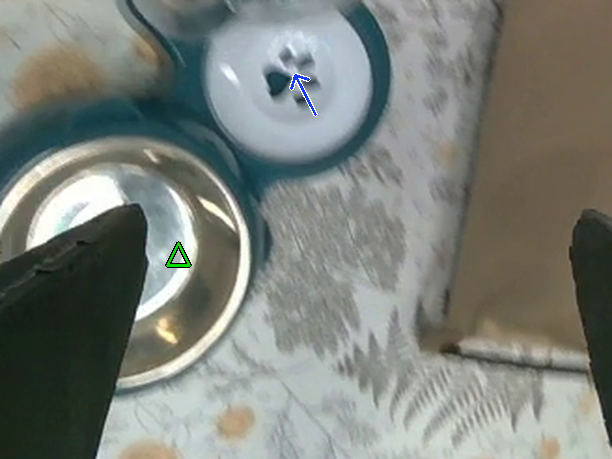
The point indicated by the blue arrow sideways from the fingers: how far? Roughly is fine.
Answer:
4 cm left, more or less.
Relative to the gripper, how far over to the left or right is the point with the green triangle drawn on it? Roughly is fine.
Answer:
I'd say 9 cm left.
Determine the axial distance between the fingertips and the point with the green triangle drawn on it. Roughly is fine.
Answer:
Approx. 11 cm.
